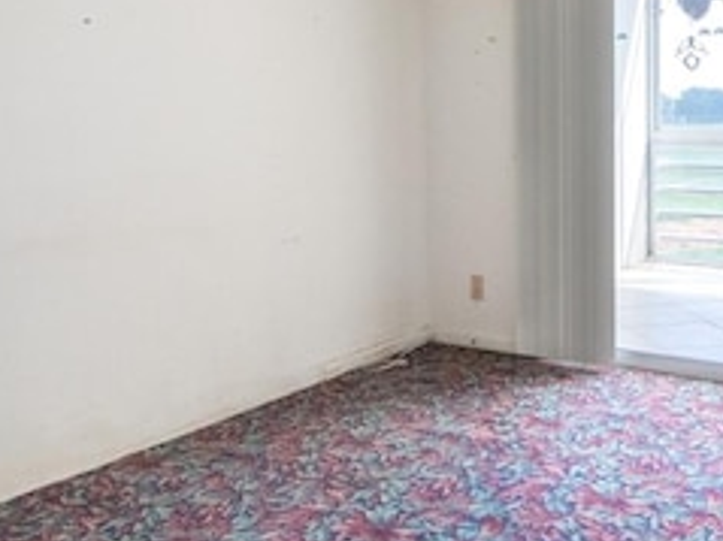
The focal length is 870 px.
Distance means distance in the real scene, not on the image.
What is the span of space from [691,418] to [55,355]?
212 centimetres

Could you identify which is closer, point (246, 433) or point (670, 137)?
point (246, 433)

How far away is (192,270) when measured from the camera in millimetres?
3311

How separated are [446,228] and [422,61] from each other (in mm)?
803

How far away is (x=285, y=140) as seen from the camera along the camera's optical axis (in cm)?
357

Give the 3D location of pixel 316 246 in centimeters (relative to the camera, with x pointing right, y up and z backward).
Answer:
(-16, 11, -376)

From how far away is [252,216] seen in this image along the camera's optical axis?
11.4ft

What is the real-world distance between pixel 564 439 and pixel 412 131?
175 centimetres

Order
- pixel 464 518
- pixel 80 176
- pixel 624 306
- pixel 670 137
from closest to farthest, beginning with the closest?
pixel 464 518 → pixel 80 176 → pixel 624 306 → pixel 670 137

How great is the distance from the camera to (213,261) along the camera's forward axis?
337cm

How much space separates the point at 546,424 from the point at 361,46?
1813mm

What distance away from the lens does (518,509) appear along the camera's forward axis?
253 centimetres

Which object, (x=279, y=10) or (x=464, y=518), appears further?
(x=279, y=10)

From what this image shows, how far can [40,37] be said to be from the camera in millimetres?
2802

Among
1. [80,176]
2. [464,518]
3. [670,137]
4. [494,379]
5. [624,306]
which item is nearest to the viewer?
[464,518]

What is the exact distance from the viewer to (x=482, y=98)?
3.93 meters

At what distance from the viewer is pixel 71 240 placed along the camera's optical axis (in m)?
2.96

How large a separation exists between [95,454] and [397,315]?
1519 mm

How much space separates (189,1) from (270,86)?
0.46 metres

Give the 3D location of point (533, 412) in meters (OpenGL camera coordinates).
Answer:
(0.66, -0.53, -3.27)

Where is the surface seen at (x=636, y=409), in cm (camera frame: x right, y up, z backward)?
(104, -52, -321)

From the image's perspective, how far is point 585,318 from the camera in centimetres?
372

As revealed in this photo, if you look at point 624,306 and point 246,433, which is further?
point 624,306
